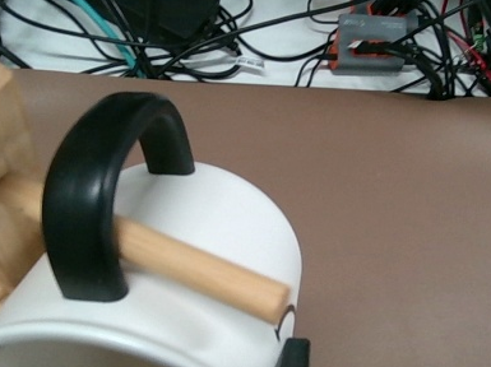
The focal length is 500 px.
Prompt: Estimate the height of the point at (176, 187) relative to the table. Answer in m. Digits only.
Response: 0.293

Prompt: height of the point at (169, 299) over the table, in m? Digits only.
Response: 0.312

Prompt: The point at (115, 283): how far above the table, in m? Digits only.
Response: 0.319

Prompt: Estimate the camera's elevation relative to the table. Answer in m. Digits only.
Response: 0.439

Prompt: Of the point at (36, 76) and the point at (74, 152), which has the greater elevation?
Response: point at (74, 152)

